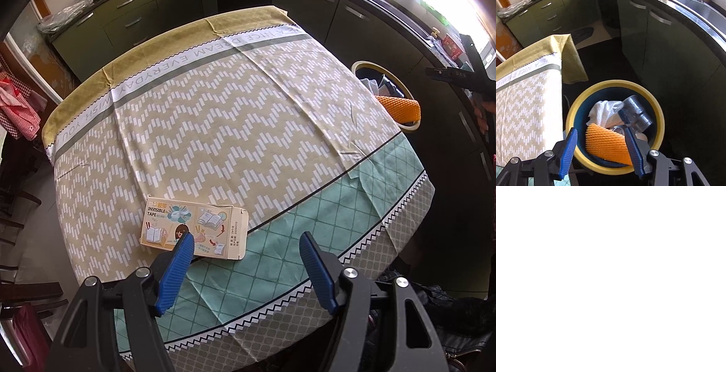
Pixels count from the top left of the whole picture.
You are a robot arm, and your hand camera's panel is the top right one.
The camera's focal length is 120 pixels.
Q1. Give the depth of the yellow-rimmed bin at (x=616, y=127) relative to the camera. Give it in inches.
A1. Approx. 11.3 in.

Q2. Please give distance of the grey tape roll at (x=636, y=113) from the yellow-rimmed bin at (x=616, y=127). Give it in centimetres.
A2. Approx. 6.2 cm.

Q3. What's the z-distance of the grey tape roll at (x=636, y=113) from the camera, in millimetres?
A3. Approx. 269 mm.

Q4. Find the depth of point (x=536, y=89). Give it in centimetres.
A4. Approx. 27.8 cm.

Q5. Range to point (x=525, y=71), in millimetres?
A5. Approx. 324 mm.

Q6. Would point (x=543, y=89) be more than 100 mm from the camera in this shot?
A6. Yep.

